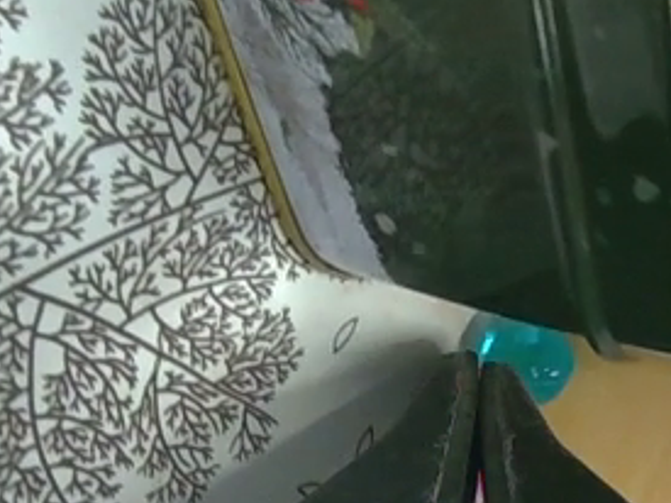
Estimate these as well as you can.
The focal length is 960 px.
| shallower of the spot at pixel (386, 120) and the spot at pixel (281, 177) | spot at pixel (386, 120) |
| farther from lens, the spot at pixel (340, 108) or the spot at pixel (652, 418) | spot at pixel (652, 418) |
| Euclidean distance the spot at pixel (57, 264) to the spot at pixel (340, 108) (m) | 0.032 |
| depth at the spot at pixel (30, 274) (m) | 0.098 |
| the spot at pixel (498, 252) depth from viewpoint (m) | 0.093 |
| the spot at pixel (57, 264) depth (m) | 0.100 |
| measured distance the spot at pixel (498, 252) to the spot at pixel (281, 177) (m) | 0.032 |
